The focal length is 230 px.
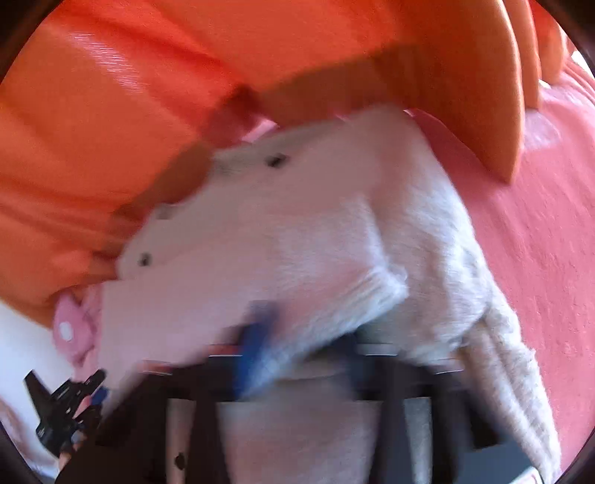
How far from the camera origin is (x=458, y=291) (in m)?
0.077

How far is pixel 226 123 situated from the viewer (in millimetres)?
234

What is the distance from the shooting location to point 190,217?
0.244 meters

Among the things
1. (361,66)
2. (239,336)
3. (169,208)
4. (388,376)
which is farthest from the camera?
(169,208)

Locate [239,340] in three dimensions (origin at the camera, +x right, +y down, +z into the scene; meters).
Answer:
(-0.023, 0.037, 0.086)

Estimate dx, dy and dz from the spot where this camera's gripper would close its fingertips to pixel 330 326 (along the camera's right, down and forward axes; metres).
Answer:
(0.013, -0.005, -0.038)

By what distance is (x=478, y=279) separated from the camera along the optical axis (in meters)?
0.075

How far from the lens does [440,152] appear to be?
0.142 metres

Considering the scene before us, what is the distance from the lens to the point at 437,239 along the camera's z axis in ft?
0.287

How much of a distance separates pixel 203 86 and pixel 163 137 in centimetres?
7.1

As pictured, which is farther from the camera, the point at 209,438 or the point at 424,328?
the point at 424,328

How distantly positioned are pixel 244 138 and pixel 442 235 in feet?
0.823

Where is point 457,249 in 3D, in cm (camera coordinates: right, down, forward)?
(7.1, 0.0, 8.3)

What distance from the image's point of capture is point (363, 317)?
0.293ft

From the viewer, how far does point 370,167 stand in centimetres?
13.0

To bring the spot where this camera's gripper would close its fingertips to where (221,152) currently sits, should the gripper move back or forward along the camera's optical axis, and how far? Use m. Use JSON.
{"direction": "forward", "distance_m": 0.102}

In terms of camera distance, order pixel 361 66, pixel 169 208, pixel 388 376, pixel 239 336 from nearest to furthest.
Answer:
pixel 388 376 < pixel 239 336 < pixel 361 66 < pixel 169 208

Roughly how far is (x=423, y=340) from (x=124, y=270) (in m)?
0.399

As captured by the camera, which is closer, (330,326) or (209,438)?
(209,438)

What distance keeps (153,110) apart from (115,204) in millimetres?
157

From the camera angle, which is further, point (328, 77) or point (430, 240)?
point (328, 77)

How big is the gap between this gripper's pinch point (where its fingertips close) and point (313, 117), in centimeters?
18.8

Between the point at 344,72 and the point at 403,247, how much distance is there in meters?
0.173

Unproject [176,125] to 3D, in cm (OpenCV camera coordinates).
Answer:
(-12.8, -13.4, 19.6)

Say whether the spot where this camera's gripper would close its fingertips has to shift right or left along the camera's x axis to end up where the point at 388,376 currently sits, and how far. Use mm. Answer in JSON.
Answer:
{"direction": "right", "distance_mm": 30}

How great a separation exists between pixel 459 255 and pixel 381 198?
52 millimetres

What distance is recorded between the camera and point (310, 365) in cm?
10.1
